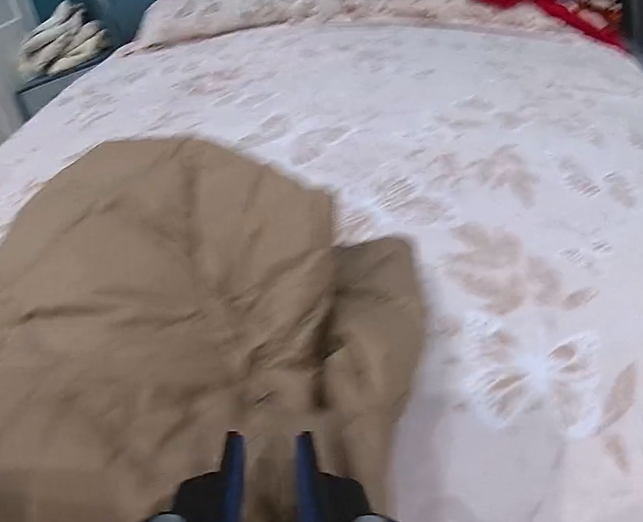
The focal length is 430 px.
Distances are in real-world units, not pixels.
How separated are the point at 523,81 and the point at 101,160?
741mm

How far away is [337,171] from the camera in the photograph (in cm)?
44.8

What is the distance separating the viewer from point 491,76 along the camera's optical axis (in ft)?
2.308

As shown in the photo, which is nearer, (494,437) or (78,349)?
(78,349)

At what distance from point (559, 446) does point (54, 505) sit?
0.856ft

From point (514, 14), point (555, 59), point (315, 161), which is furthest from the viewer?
point (514, 14)

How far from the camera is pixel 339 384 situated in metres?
0.190

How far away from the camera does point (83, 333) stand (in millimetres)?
171

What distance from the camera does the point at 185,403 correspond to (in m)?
0.154

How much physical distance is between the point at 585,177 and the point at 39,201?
1.785 feet

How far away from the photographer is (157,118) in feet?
2.098

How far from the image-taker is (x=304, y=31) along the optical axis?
1.023 metres

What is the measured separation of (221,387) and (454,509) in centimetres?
14.2

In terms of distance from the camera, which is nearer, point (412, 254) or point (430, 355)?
point (430, 355)

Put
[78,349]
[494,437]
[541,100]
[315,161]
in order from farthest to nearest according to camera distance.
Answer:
1. [541,100]
2. [315,161]
3. [494,437]
4. [78,349]

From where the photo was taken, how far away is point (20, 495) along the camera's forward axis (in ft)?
0.357

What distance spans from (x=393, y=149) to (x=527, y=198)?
0.162 metres

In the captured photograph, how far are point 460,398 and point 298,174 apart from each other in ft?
0.962

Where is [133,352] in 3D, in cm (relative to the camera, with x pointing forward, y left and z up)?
(16.6, 8.0, -3.7)

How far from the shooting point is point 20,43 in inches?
55.32

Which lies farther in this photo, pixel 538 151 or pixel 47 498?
pixel 538 151

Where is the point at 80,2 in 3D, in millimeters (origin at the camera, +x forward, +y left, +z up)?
(1444, 1009, 1235)

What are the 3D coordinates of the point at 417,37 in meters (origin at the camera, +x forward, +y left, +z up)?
(0.938, -0.247, 0.558)
